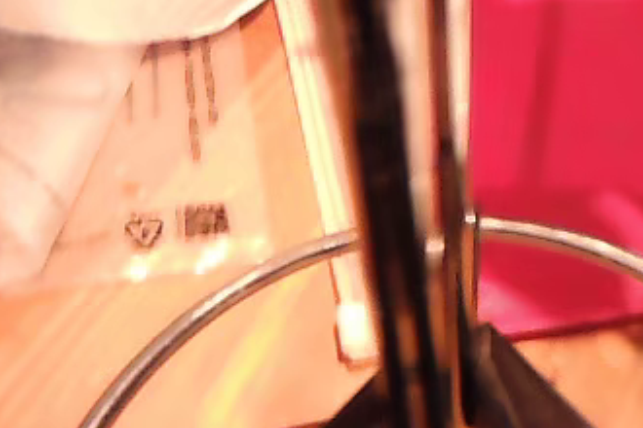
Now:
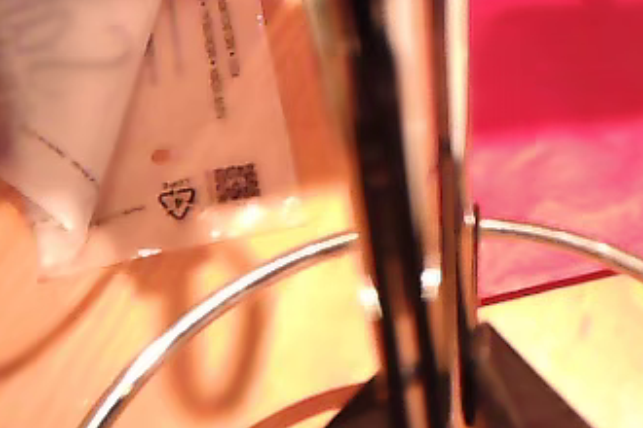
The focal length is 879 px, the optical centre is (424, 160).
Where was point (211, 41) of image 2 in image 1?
[193, 90]
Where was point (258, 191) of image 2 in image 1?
[227, 228]
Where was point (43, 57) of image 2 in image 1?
[22, 89]
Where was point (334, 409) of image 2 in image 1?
out of view
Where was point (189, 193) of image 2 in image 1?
[158, 224]
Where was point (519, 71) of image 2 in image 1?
[493, 139]
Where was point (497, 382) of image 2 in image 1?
on the gripper
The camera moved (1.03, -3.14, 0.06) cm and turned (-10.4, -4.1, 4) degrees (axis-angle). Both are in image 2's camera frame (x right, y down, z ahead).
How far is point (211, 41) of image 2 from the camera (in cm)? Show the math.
In image 1: (193, 90)
Lens distortion: small
Without the rotation = (193, 90) rotated by (10.4, 4.1, -4) degrees = (243, -58)
Shift in y = -58 - 41 = -99 px
Pixels from centre = -58 - 160 = -218 px
Depth = (focal length * move down - pixels from centre * move ahead) / shift = (879 * (-3.14) - (-218) * 0.06) / (-99) = (-2760.06 - (-13.08)) / (-99) = -2746.98 / (-99) = 27.7 cm
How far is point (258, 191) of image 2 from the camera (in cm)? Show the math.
In image 1: (227, 228)
Lens distortion: small
Without the rotation = (227, 228) rotated by (10.4, 4.1, -4) degrees = (292, 79)
Shift in y = 79 - 191 = -112 px
Pixels from centre = 79 - 160 = -81 px
Depth = (focal length * move down - pixels from centre * move ahead) / shift = (879 * (-3.14) - (-81) * 0.06) / (-112) = (-2760.06 - (-4.86)) / (-112) = -2755.2 / (-112) = 24.6 cm
